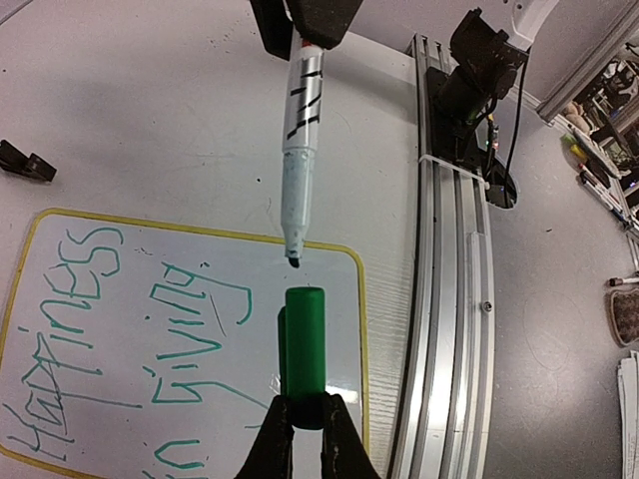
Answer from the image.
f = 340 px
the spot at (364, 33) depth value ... 0.513 m
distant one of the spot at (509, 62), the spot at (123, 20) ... the spot at (123, 20)
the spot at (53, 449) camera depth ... 0.162 m
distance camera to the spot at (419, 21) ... 0.483 m
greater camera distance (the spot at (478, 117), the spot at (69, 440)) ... the spot at (478, 117)
